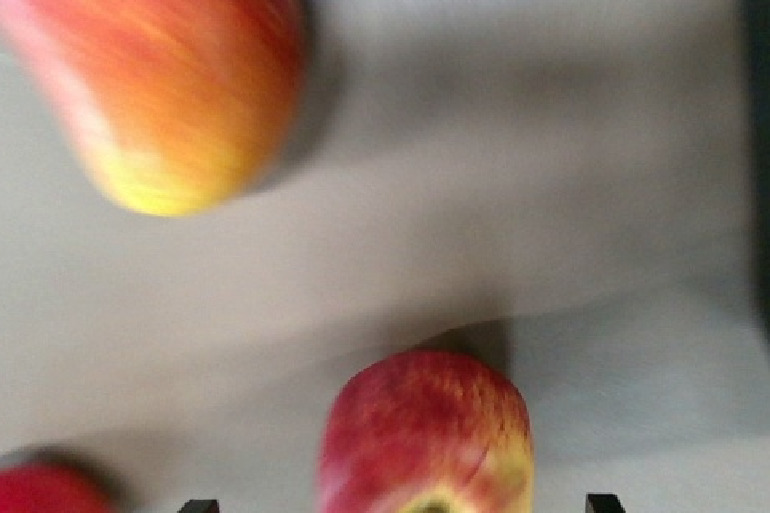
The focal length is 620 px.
If you stood in front of the camera looking at it, would the mango at column 138, row 39 be on your left? no
Scanning this photo from top to bottom, which do you reach first, the apple at column 425, row 475 or the mango at column 138, row 39? the mango
Reading this photo right to left, which comes first, the apple at column 425, row 475 or the mango at column 138, row 39? the apple
